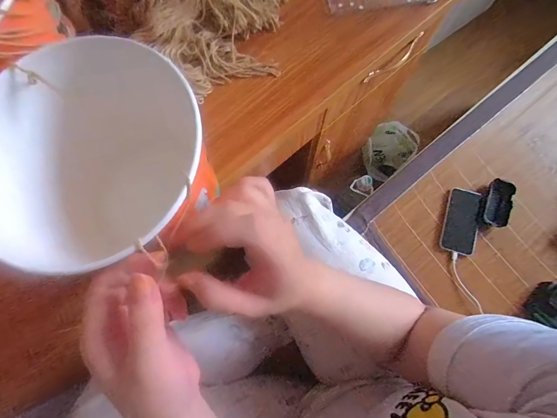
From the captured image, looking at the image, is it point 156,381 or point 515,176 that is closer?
point 156,381

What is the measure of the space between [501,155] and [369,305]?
70.1 cm

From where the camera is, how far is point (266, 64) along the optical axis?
36.0cm

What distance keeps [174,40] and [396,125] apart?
0.799 metres

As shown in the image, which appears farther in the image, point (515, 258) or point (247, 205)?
point (515, 258)

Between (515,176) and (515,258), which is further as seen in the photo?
(515,176)

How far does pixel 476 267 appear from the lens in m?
0.621

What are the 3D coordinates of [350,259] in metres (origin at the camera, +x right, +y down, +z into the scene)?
(0.109, 0.077, 0.439)

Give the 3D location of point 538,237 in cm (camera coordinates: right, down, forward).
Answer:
(57.2, 6.4, 63.7)

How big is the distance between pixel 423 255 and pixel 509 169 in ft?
1.323

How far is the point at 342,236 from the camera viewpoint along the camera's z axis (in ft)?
1.493

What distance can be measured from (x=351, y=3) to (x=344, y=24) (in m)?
0.030

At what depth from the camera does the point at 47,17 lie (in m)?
0.267

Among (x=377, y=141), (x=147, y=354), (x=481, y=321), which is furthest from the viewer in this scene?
(x=377, y=141)

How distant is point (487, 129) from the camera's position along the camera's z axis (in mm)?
759

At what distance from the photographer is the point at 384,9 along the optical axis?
1.218ft

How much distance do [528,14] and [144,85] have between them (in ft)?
2.983

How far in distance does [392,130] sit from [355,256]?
65.4 centimetres

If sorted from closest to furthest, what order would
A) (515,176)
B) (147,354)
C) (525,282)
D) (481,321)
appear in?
1. (147,354)
2. (481,321)
3. (525,282)
4. (515,176)

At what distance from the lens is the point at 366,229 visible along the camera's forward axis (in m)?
0.633

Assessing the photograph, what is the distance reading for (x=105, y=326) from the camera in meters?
0.181

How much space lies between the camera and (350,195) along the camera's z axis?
874mm

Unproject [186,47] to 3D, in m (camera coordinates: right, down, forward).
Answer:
(-0.105, -0.182, 0.327)
